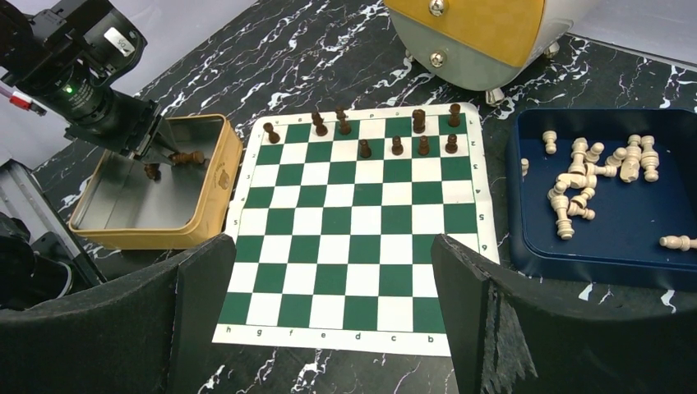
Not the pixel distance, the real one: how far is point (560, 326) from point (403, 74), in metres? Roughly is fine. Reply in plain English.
The distance of point (560, 326) from point (403, 74) is about 0.54 m.
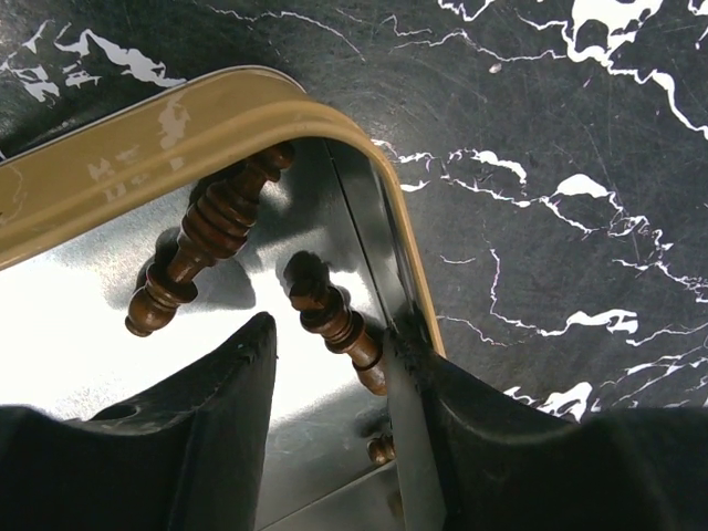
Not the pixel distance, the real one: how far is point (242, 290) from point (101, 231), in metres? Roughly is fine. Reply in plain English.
The distance of point (242, 290) from point (101, 231) is about 0.05 m.
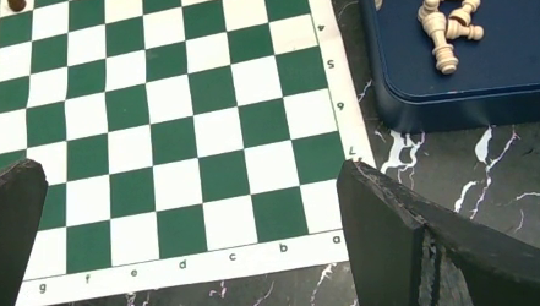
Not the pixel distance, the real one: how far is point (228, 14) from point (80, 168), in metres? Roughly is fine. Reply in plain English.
The distance of point (228, 14) from point (80, 168) is about 0.18 m.
